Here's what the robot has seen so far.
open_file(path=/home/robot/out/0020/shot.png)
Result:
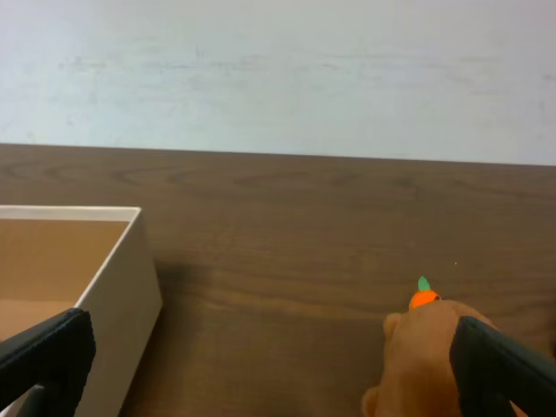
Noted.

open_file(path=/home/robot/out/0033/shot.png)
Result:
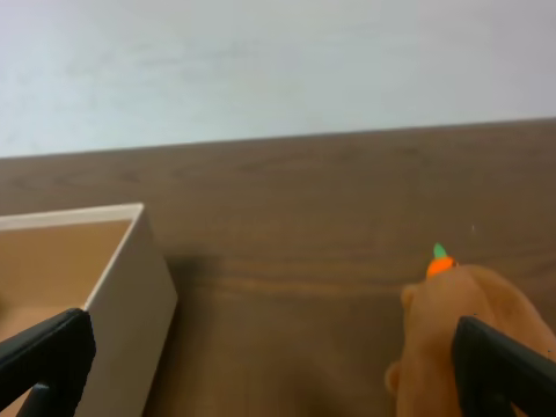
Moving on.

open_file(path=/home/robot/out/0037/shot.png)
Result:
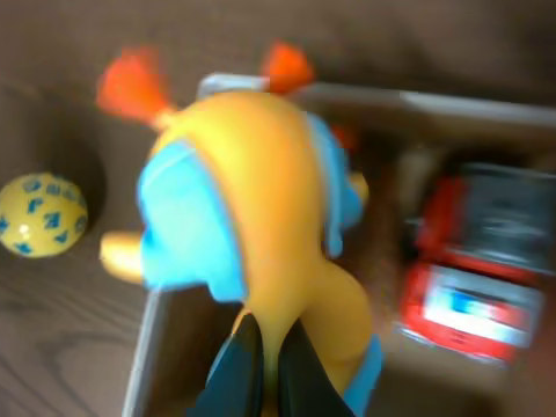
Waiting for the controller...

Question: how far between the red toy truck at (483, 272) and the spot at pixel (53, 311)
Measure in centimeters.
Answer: 32.7

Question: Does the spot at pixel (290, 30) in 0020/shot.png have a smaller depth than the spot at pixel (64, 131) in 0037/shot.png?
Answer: No.

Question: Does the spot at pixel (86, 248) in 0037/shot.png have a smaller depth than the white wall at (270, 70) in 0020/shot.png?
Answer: Yes.

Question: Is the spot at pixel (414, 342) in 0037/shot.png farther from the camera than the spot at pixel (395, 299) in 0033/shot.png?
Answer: No.

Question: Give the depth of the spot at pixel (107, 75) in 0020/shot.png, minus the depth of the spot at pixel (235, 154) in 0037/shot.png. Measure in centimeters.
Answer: 49.9

